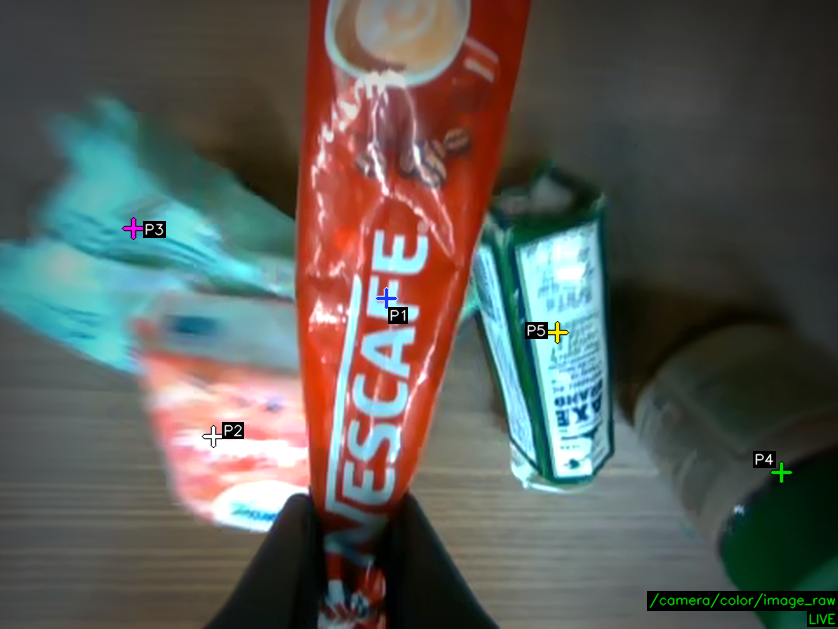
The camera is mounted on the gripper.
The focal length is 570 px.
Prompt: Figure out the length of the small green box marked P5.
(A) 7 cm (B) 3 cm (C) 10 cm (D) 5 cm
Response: (C) 10 cm

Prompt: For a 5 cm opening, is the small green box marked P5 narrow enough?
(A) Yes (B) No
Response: (A) Yes

